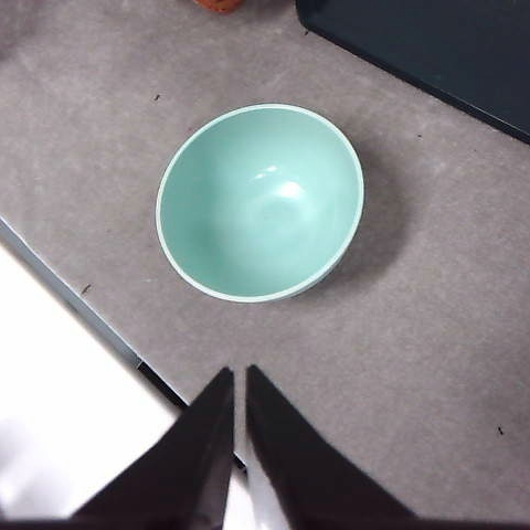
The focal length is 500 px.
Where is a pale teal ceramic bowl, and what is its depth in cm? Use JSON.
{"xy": [262, 193], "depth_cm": 33.6}
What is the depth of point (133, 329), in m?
0.337
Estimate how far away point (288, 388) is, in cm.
29.8
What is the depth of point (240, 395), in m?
0.304
